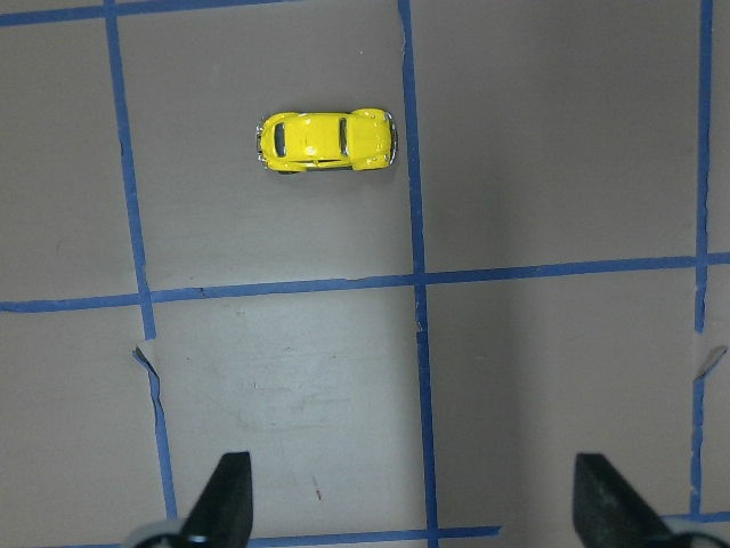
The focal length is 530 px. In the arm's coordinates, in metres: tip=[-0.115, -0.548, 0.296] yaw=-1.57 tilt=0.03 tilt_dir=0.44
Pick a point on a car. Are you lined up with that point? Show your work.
Car: pixel (358, 139)
Where the gripper would land: (389, 310)
Gap right in the picture ≈ -0.023 m
Gap up in the picture ≈ 0.141 m
Picture right, in the arm's axes = (cos(yaw), sin(yaw)) = (cos(-1.57), sin(-1.57)) = (0.001, -1.000)
Picture up, in the arm's axes = (-sin(yaw), cos(yaw)) = (1.000, 0.001)
Move = gap right × picture right + gap up × picture up = -0.023 × (0.001, -1.000) + 0.141 × (1.000, 0.001) = (0.141, 0.023) m
Goal = tip + move = (-0.115, -0.548) + (0.141, 0.023) = (0.026, -0.525) m
Distance to move = √(0.141² + 0.023²) = 0.143 m
Lined up (within 0.02 m)? 0.143 ≥ 0.02, so no
